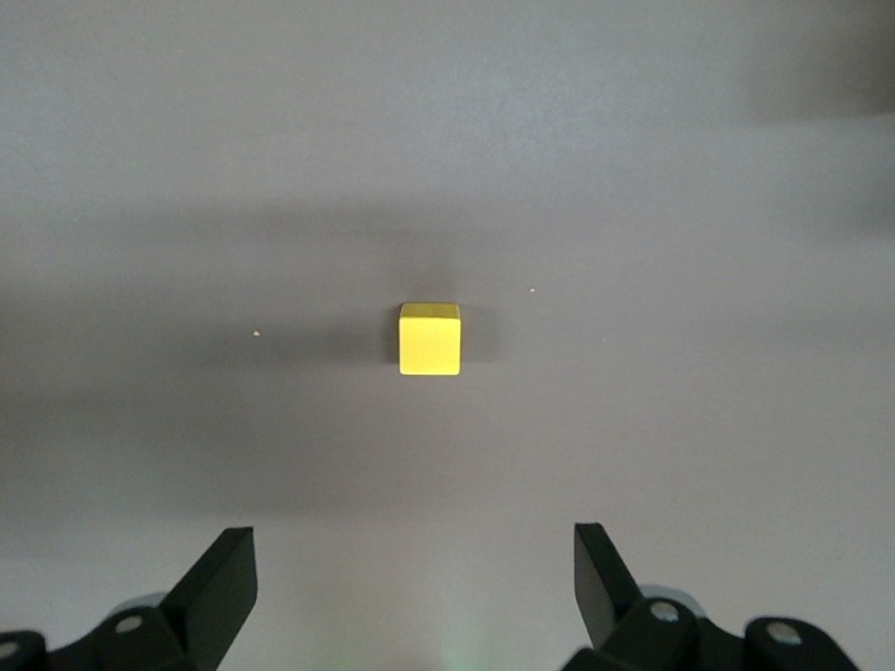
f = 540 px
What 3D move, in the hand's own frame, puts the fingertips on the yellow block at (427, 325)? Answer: left 0.5cm, up 3.8cm, forward 27.8cm
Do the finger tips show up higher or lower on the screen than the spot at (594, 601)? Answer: higher
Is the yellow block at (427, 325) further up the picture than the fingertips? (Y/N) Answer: Y
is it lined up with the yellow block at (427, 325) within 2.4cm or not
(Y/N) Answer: N
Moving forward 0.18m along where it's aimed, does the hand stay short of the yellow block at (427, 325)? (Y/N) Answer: Y
